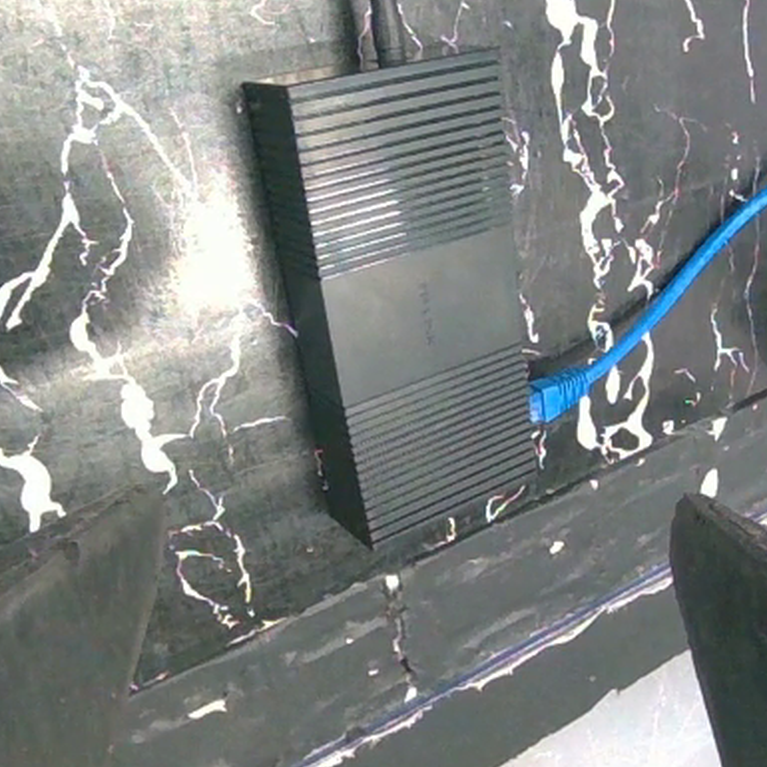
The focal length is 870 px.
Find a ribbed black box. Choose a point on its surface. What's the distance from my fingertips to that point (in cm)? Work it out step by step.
Where the fingertips would meet: at (413, 507), depth ≈ 14.9 cm
Ribbed black box: at (381, 142), depth ≈ 22.8 cm
Ahead = object depth - fingertip depth = 22.8 - 14.9 = 7.9 cm
Right of the fingertips ≈ -1.0 cm
Down from the fingertips ≈ -8.7 cm
Distance = √(ahead² + right² + down²) = √(7.9² + (-1.0)² + (-8.7)²) = 11.8 cm
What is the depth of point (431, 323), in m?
0.255
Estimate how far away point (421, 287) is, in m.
0.250
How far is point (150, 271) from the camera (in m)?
0.233
